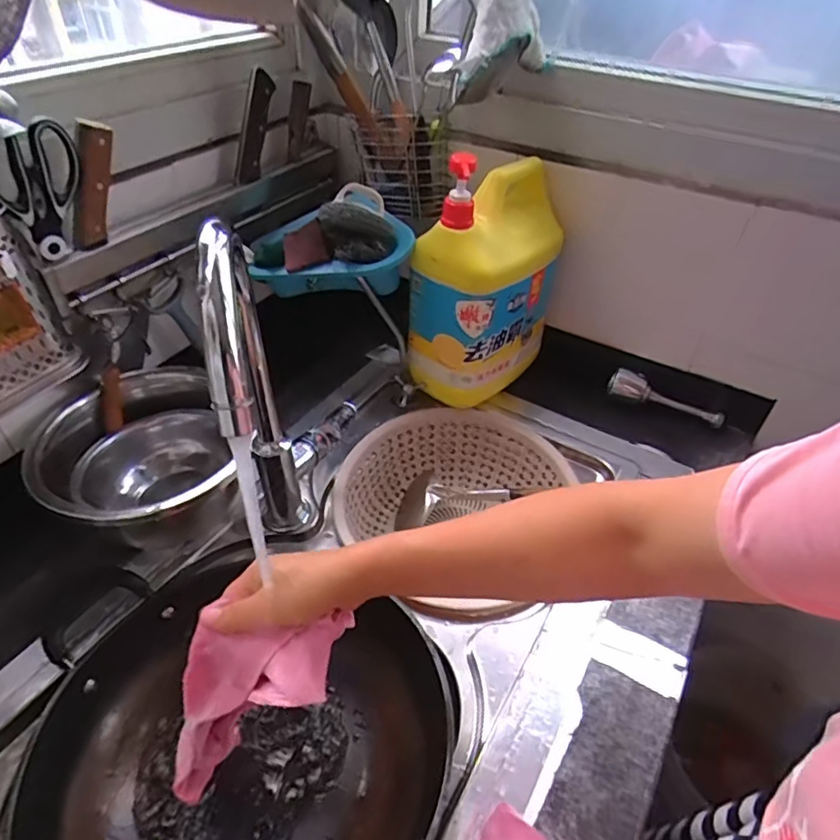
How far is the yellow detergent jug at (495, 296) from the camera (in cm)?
73.8
